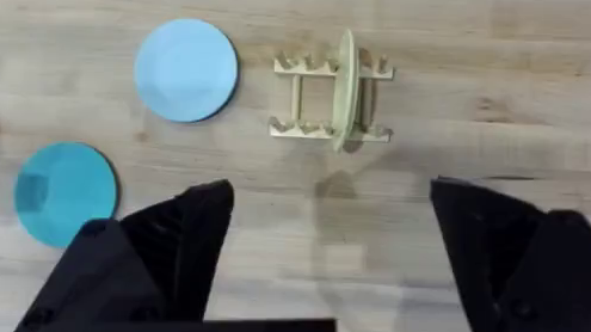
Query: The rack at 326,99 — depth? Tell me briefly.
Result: That's 47.3 centimeters.
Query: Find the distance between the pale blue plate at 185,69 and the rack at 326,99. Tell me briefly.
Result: It comes to 15.9 centimeters.
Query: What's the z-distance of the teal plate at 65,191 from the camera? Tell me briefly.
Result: 50.5 centimeters or so.
